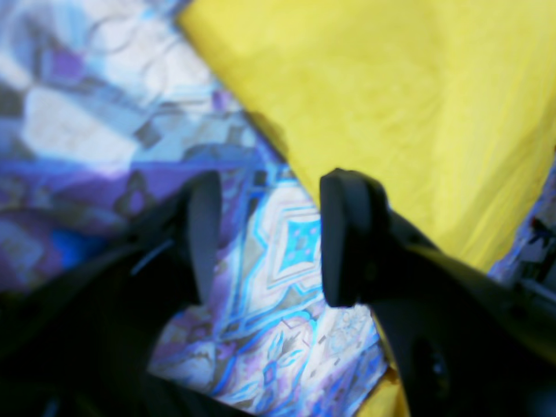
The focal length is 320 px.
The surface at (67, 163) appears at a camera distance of 88 millimetres.
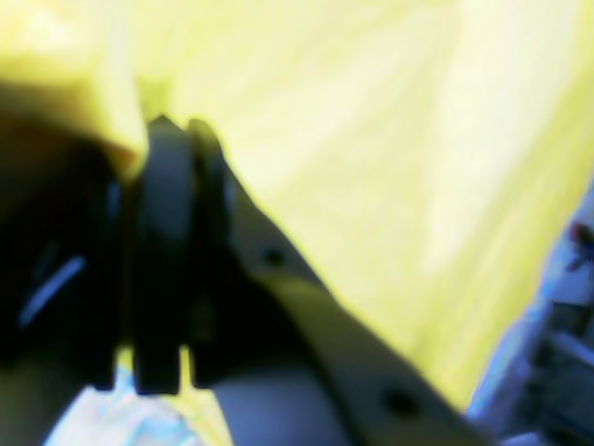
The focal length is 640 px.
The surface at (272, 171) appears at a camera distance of 176 millimetres.
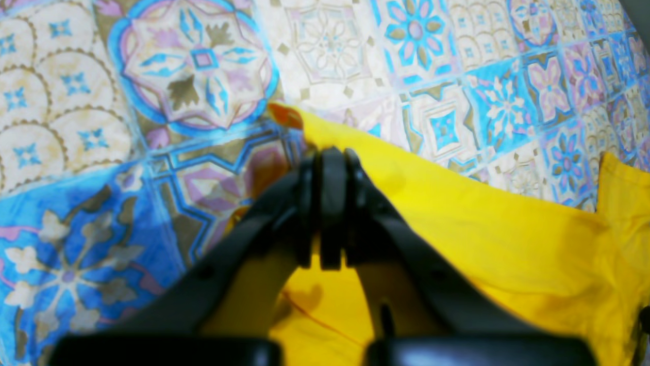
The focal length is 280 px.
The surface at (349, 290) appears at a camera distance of 180 millimetres.
